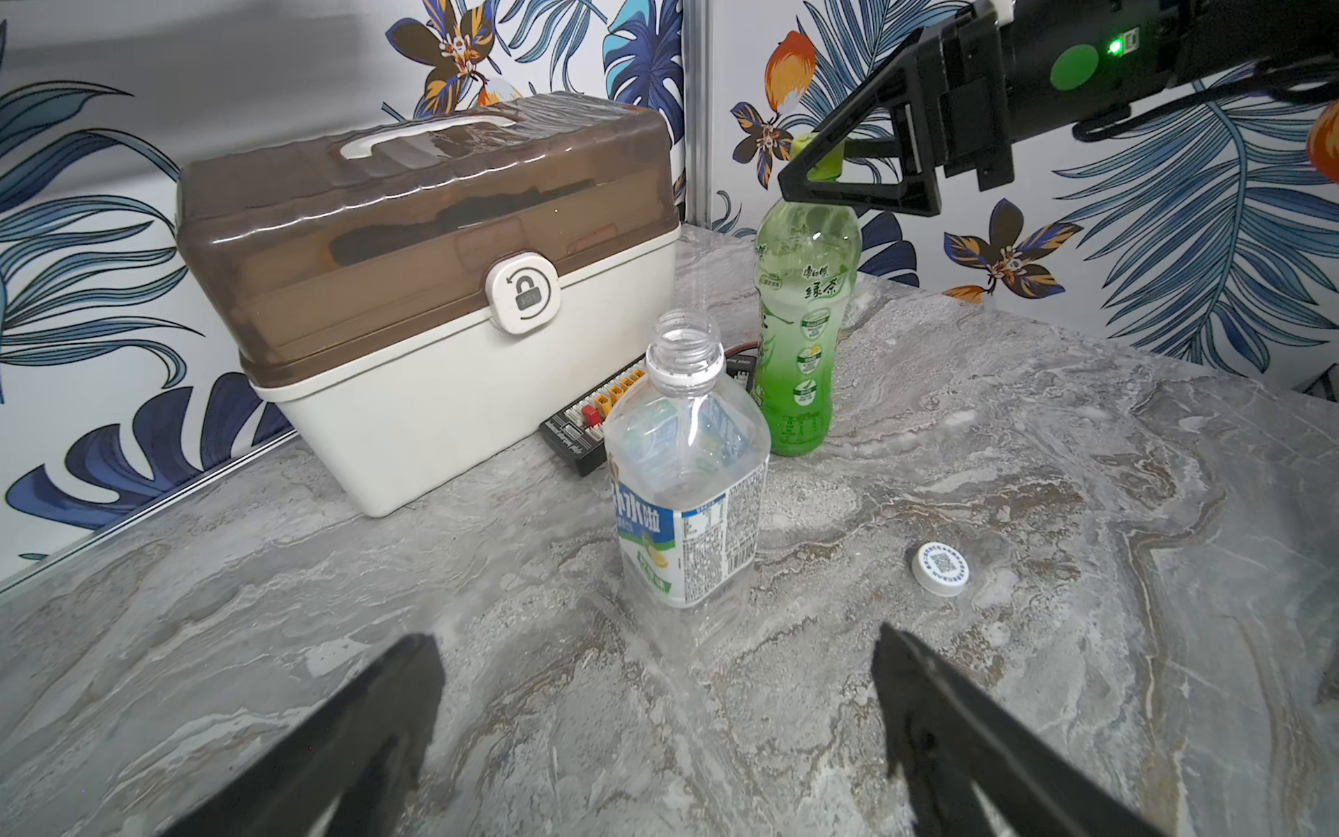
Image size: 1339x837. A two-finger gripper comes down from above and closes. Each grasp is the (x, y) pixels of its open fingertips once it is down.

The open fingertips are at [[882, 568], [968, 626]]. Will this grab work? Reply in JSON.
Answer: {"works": false, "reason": "slips"}

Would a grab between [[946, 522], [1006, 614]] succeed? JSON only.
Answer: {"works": false, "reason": "misses"}

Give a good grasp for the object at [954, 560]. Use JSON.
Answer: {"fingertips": [[898, 546], [981, 601]]}

